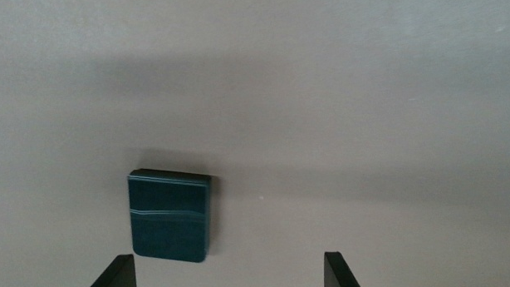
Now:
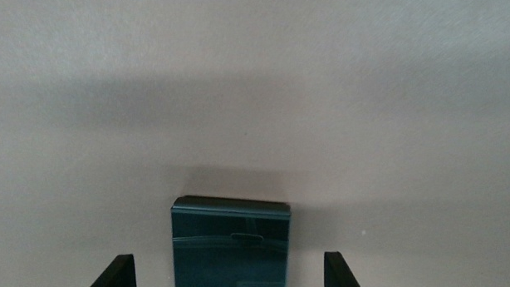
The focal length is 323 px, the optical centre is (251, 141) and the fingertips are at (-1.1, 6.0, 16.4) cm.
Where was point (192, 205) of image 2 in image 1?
[144, 175]
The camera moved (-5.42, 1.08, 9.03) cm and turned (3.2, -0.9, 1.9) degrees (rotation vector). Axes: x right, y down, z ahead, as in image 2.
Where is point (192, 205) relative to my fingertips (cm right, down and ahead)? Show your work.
In image 1: (144, 175)
Lens distortion: small
Corrected for the turn = (144, 175) rotated by (-3.2, 0.9, -1.9) degrees = (150, 197)
Disparity in x = 150 - 192 = -42 px
Pixels from centre = 150 - 251 = -101 px
Depth = (focal length × move right - pixels from centre × move ahead) / disparity = (323 × (-5.42) - (-101) × 9.03) / (-42) = (-1750.66 - (-912.03)) / (-42) = -838.63 / (-42) = 20.0 cm
Right of the camera = (x - centre x) × depth / focal length = (192 - 251) × 20.0 / 323 = -3.7 cm
Down from the camera = (y - centre y) × depth / focal length = (205 - 141) × 20.0 / 323 = 4.0 cm
From the fingertips = (right, down, depth) - fingertips = (-3.7, 4.0, 20.0) - (-1.1, 6.0, 16.4) = (-2.6, -2.0, 3.6) cm
Between the fingers? no
